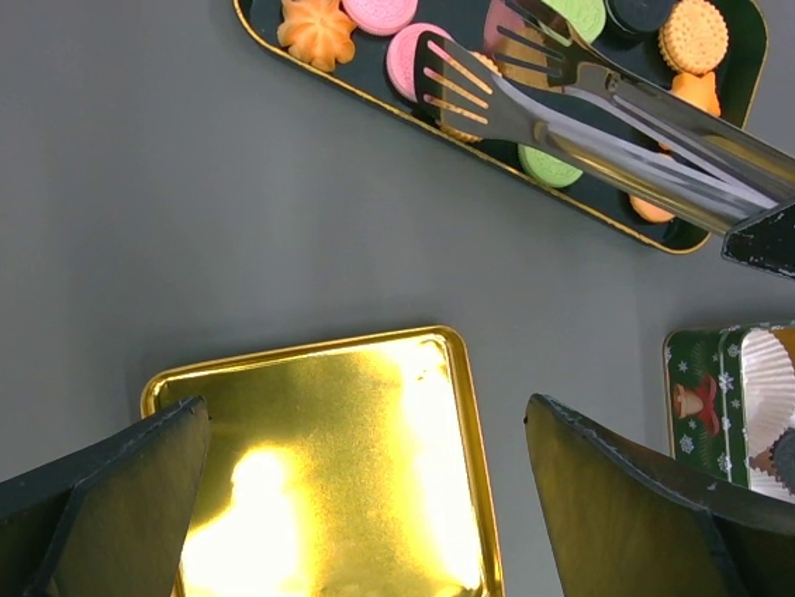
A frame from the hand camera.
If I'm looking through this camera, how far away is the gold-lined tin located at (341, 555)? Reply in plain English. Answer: The camera is 11.8 in from the gold-lined tin located at (341, 555).
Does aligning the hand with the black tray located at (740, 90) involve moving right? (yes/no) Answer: yes
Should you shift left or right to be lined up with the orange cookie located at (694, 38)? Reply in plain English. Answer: Easy: right.
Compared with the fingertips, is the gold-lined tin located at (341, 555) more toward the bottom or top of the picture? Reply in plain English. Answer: The gold-lined tin located at (341, 555) is nearer the bottom of the picture than the fingertips.
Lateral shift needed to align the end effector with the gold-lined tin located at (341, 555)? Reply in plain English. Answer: Around 0.5 in left.
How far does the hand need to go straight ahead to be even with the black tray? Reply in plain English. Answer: 10.8 in from the fingertips.
